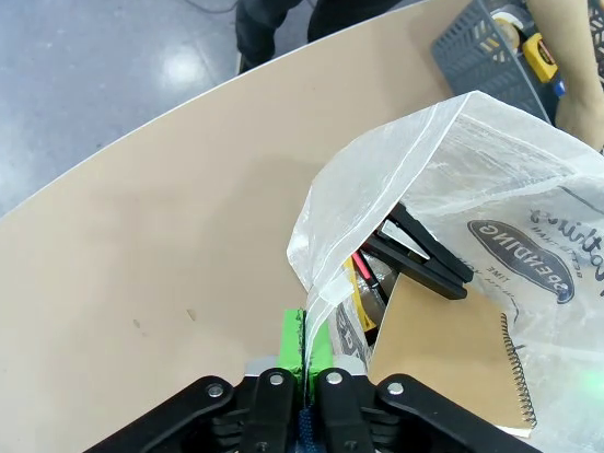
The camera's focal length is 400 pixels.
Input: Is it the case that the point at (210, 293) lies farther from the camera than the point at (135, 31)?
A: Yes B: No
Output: B
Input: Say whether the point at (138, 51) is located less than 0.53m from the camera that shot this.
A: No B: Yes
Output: A
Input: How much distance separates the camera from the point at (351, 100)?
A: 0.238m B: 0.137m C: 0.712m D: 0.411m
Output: D
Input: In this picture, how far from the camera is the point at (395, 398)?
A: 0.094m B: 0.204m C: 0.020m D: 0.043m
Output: A
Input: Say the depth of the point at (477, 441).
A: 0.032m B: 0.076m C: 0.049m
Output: B
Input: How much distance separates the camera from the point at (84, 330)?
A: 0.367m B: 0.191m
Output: A
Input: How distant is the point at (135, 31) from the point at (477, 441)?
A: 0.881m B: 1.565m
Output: B
